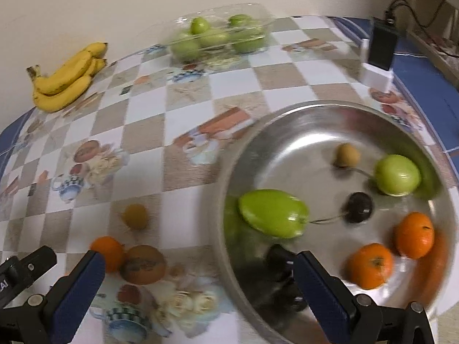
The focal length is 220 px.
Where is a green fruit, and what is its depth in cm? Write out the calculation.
Position in the image: (276, 213)
Endpoints: (265, 233), (279, 190)
Span in pixels = √((279 - 265)² + (233 - 190)²) = 45 px
Real span ≈ 3.6 cm
Distance from the camera = focal length × real span / span in pixels = 220 × 3.6 / 45 = 17.6 cm
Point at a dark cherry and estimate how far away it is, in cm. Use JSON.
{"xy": [359, 207], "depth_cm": 15.1}
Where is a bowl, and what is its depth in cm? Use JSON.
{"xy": [286, 151], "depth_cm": 20.9}
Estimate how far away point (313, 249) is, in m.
0.166
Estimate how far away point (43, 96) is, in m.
0.407
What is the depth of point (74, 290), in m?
0.073
